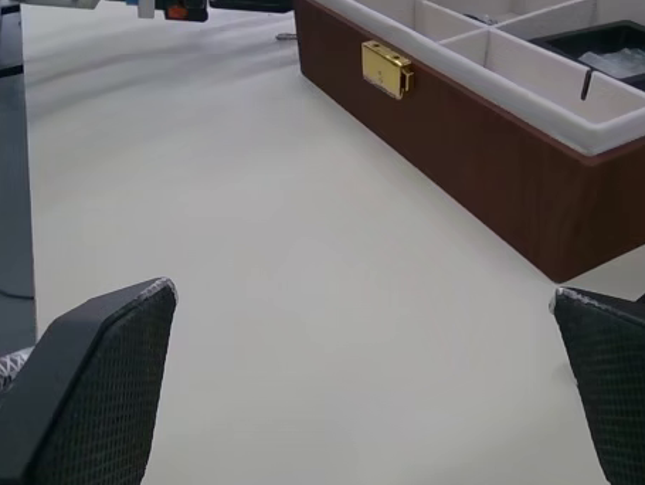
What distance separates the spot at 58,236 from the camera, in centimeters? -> 24 cm
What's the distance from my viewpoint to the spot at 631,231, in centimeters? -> 20 cm
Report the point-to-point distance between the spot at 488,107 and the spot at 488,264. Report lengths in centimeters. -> 6 cm
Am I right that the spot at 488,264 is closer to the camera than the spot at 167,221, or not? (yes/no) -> Yes
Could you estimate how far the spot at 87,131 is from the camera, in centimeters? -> 32 cm
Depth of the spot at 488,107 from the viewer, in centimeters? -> 20 cm
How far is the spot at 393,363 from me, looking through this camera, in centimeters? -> 18 cm
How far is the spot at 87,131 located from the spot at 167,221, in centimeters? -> 11 cm
